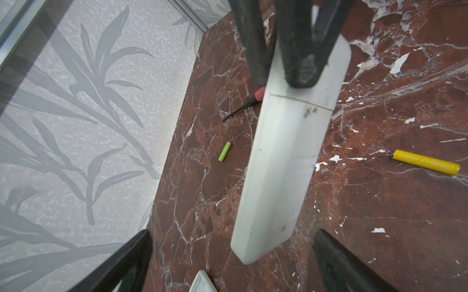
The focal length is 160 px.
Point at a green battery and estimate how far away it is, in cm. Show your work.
Position in the image: (225, 151)
Edge pixels: (220, 161), (229, 142)
Size in pixels = sqrt((229 - 220)^2 + (161 - 142)^2) = 21 px
Actual size ≈ 4.4 cm
Distance = focal length * actual size / size in pixels = 160 * 4.4 / 21 = 33.5 cm
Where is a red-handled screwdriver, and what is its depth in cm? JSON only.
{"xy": [253, 100], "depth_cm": 34.3}
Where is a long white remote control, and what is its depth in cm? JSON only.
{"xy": [286, 156], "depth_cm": 8.3}
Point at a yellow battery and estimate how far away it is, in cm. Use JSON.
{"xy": [425, 162], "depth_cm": 15.8}
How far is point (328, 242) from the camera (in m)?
0.082
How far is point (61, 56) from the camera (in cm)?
40.9
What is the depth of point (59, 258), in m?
0.386
